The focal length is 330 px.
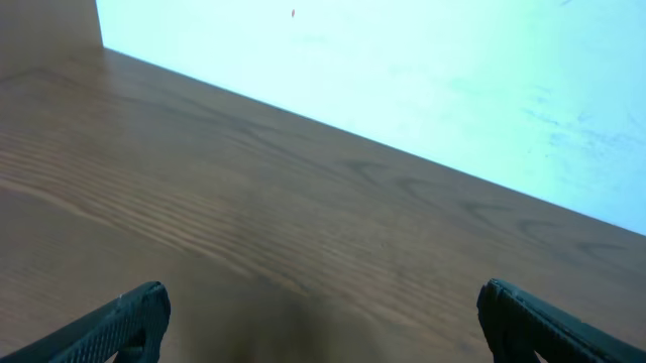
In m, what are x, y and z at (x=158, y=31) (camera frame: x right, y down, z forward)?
(-0.294, -0.266, 0.573)

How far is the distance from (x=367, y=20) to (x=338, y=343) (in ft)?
1.433

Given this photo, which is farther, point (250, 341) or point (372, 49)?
point (372, 49)

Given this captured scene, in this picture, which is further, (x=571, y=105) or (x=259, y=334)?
(x=571, y=105)

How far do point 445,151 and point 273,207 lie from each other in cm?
34.1

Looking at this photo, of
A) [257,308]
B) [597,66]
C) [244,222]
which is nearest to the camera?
[257,308]

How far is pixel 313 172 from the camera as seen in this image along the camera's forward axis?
492 mm

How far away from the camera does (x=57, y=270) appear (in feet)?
0.956

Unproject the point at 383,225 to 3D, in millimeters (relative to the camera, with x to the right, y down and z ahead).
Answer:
(78, 59, 448)

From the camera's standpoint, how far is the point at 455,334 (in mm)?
349

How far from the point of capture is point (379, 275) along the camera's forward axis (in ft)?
1.251

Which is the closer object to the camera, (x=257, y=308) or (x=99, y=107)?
(x=257, y=308)

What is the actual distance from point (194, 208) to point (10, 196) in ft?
0.585

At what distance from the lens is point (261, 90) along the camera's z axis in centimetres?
59.6

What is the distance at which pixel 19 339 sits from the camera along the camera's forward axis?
9.74 inches

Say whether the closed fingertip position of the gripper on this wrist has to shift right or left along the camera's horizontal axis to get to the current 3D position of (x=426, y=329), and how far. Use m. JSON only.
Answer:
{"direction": "right", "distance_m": 0.108}

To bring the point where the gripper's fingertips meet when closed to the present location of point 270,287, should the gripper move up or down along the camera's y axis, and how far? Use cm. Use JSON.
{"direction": "down", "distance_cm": 7.4}

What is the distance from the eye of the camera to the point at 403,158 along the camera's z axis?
589mm

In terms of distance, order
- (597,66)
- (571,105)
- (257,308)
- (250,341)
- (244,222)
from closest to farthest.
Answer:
(250,341), (257,308), (244,222), (597,66), (571,105)

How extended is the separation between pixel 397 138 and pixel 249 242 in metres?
0.344

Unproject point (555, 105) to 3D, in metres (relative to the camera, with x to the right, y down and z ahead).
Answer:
(0.355, -0.119, 0.501)

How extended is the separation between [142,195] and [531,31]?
0.552 meters

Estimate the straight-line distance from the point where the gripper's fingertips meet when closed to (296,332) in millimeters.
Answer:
239

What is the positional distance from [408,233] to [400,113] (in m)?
0.222

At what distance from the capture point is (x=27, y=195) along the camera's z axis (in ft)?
1.117

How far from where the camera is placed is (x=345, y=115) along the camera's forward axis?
58.9 cm

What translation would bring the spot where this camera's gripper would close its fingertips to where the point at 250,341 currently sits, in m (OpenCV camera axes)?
(-0.066, 0.108, 0.195)
